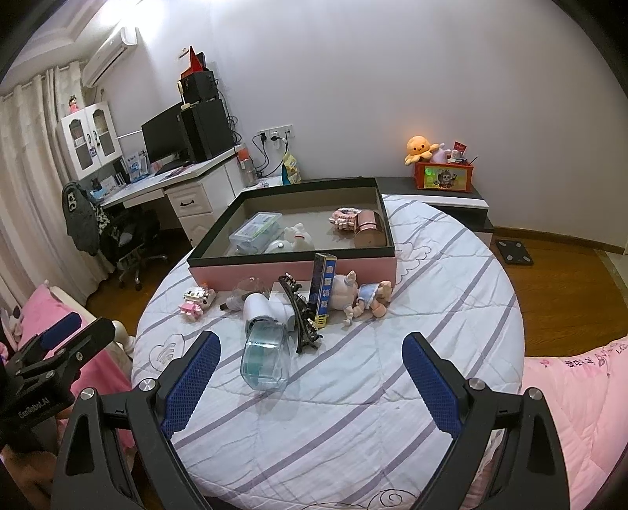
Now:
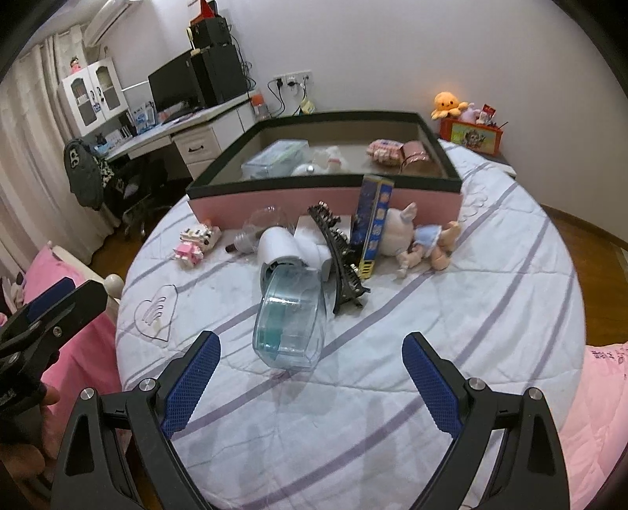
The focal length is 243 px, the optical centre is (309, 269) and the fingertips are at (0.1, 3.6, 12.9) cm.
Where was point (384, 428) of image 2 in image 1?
[331, 429]
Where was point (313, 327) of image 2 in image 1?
[283, 362]
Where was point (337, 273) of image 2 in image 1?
[298, 325]
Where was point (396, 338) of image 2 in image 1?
[340, 369]
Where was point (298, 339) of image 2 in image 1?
[273, 370]
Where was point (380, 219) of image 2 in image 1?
[327, 285]
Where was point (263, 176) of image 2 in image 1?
[247, 247]
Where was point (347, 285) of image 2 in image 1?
[305, 333]
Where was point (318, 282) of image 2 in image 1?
[284, 333]
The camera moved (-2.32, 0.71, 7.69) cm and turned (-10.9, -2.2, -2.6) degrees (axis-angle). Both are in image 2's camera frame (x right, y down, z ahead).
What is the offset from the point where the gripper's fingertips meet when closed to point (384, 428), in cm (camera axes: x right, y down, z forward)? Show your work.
Same point in image 1: (331, 429)
Lens distortion: large, but it mostly cancels out here
With the camera's turn undone = (331, 429) rotated by (10.9, 2.2, 2.6) degrees = (332, 371)
Parallax in y = 371 − 428 = -57 px
Pixels from centre = 371 − 269 = 102 px
Depth = (focal length × move down − pixels from centre × move ahead) / parallax = (243 × 0.71 − 102 × 7.69) / (-57) = (172.53 − 784.38) / (-57) = -611.85 / (-57) = 10.7 cm
Right of the camera ≈ 4.1 cm
Down from the camera ≈ 8.7 cm
From the fingertips = (right, down, depth) − fingertips = (4.1, 8.7, 10.7) − (0.1, 3.6, 12.9) = (4.0, 5.1, -2.2) cm
Between the fingers? no
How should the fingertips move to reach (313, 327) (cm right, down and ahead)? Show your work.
Same point in image 1: (283, 362)
Lens distortion: too large to triangulate
Depth ≈ 12.5 cm
Right of the camera = (x − centre x) × depth / focal length = (313 − 309) × 12.5 / 243 = 0.2 cm
Down from the camera = (y − centre y) × depth / focal length = (327 − 269) × 12.5 / 243 = 3.0 cm
From the fingertips = (right, down, depth) − fingertips = (0.2, 3.0, 12.5) − (0.1, 3.6, 12.9) = (0.1, -0.6, -0.4) cm
Between the fingers? yes
